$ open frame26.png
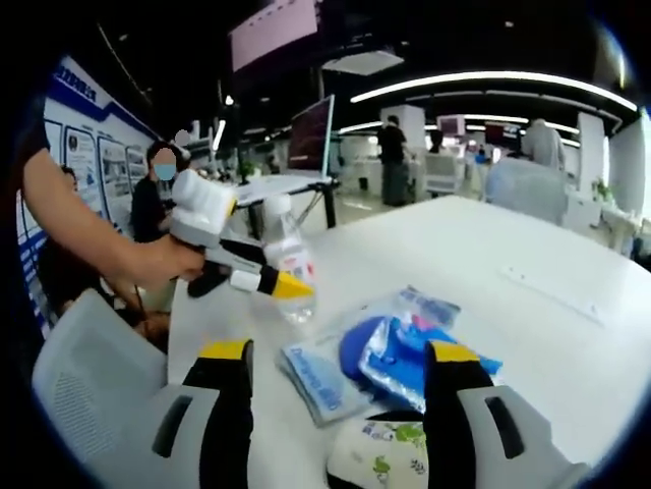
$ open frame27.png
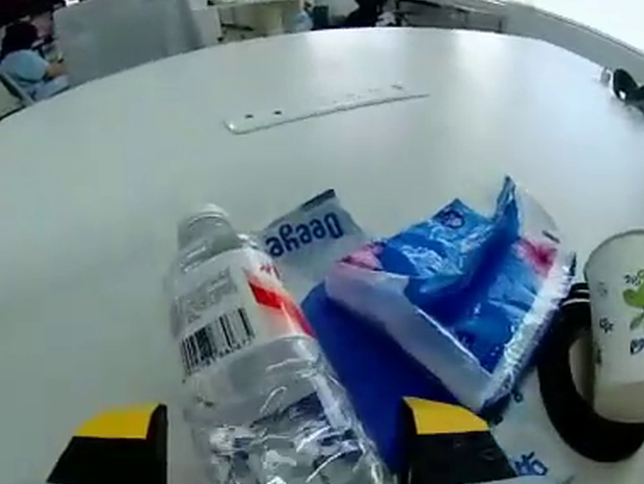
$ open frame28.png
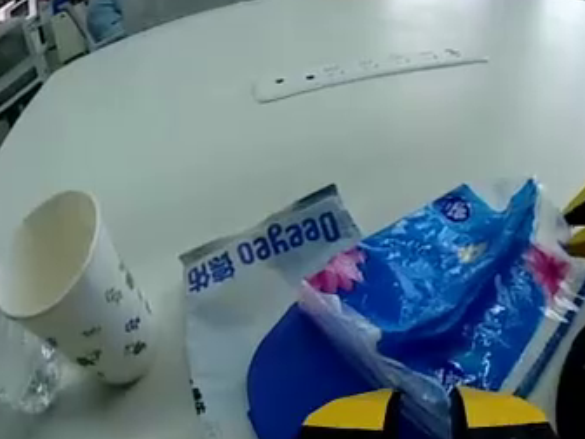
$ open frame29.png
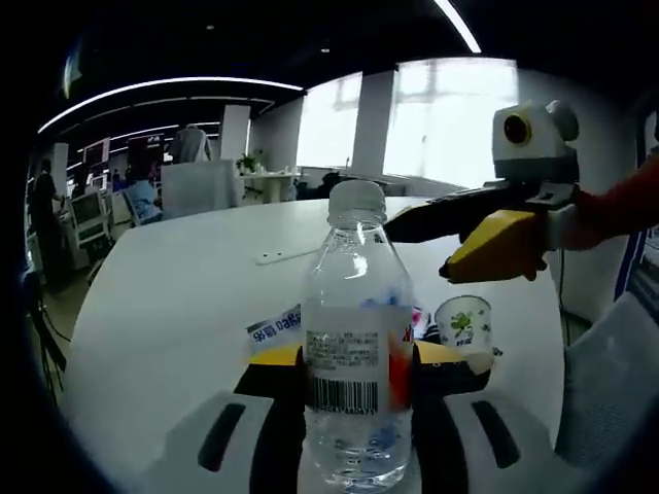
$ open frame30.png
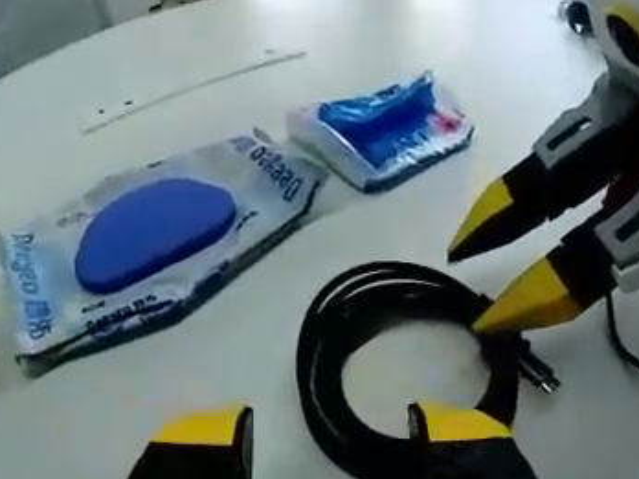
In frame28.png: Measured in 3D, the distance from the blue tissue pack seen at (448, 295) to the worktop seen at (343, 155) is 16 cm.
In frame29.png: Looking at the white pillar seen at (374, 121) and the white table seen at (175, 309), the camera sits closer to the white table.
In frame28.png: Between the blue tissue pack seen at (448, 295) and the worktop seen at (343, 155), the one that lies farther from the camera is the worktop.
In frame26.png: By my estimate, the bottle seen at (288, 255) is 25 cm from the camera.
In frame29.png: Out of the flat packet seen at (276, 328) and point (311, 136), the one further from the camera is point (311, 136).
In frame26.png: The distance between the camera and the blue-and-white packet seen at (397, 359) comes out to 19 cm.
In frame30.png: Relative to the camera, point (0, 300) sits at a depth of 20 cm.
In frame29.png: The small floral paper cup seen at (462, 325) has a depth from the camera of 20 cm.
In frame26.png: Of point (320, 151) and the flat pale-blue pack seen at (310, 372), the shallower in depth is the flat pale-blue pack seen at (310, 372).
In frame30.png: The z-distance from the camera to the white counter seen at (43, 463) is 13 cm.
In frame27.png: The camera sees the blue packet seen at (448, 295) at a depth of 15 cm.
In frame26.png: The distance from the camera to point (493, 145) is 227 cm.
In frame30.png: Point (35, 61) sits 65 cm from the camera.
